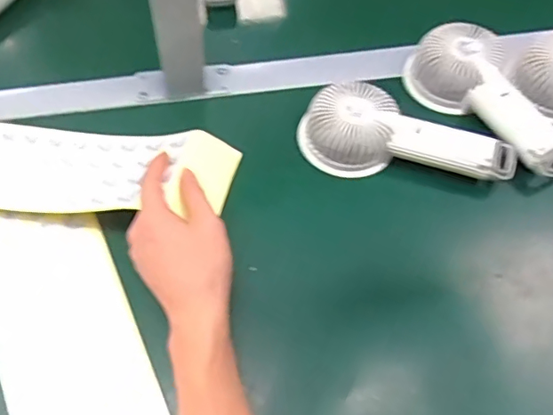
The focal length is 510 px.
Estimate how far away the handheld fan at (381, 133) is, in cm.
45.5
